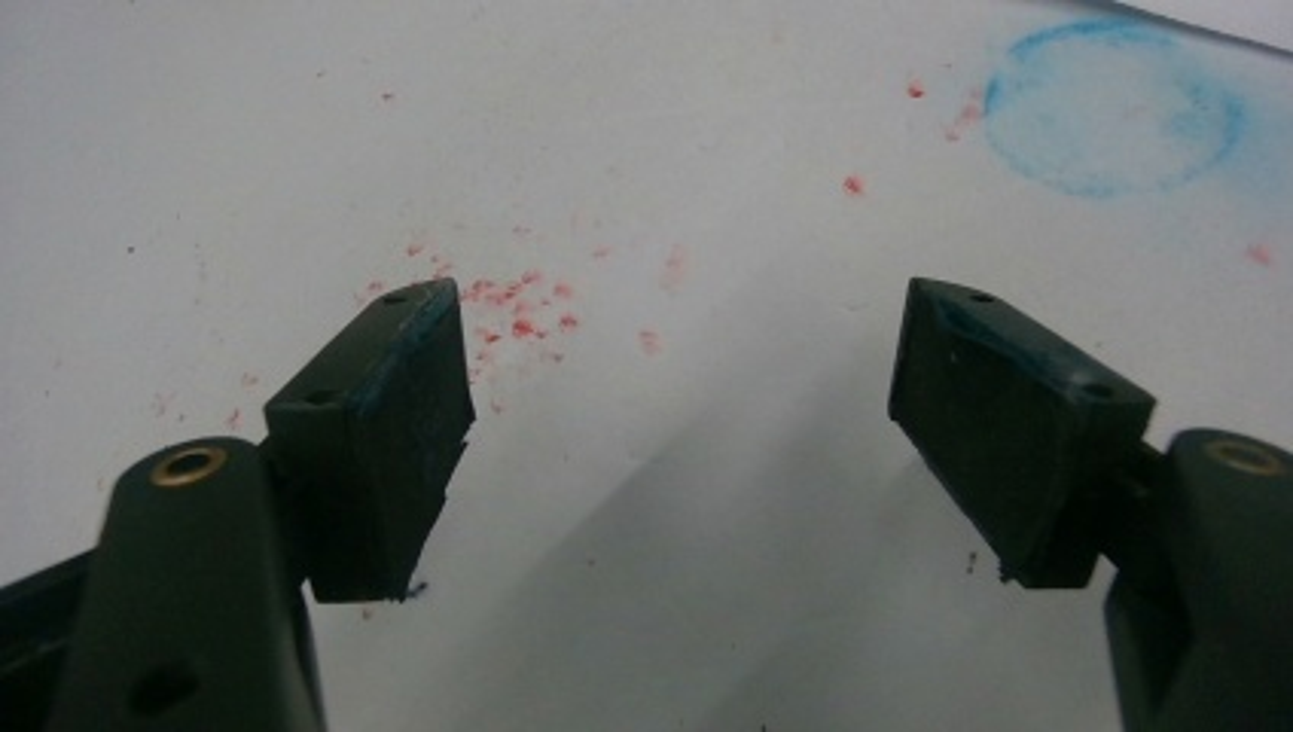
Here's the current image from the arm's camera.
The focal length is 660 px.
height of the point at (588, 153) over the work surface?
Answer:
~0.0 cm
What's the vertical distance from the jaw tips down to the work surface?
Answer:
~2.3 cm
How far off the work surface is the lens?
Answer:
~11.6 cm
